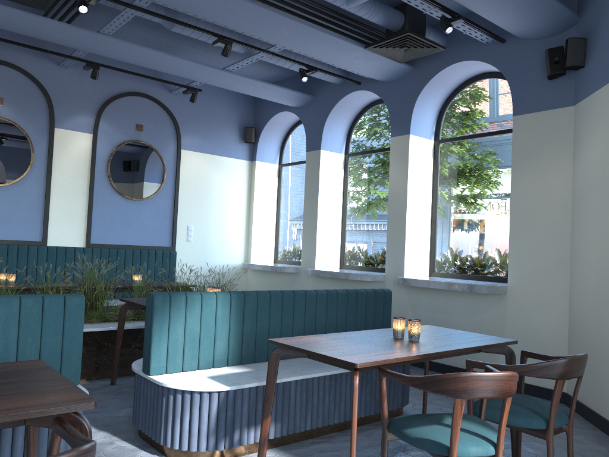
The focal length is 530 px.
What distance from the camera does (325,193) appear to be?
24.7 feet

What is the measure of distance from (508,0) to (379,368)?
134 inches

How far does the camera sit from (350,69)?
6.24 meters

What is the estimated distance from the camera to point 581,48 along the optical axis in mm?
4568

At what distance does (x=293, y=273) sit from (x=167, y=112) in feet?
9.92

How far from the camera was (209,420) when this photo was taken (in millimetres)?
3033

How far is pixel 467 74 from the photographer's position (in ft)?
20.0

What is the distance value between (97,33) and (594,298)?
5456 millimetres

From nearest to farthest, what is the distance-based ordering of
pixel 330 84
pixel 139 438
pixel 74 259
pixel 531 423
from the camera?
pixel 531 423 < pixel 139 438 < pixel 74 259 < pixel 330 84

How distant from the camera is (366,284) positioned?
6628mm

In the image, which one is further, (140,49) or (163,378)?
(140,49)

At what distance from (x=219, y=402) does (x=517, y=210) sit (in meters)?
3.52

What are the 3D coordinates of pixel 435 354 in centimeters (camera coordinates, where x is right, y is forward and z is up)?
(69, 277, -66)

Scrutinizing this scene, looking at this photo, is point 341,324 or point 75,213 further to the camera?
point 75,213

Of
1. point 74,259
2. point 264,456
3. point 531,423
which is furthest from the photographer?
point 74,259

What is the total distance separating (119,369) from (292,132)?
16.8ft

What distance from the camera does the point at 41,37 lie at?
5623mm

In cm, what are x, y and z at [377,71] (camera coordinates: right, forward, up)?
(85, 617, 184)

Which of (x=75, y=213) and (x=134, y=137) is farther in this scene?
(x=134, y=137)

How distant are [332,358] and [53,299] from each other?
154cm

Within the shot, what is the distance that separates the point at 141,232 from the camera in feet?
24.8

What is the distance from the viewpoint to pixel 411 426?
243cm

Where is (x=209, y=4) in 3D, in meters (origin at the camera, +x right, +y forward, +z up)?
(-0.84, 4.68, 1.99)
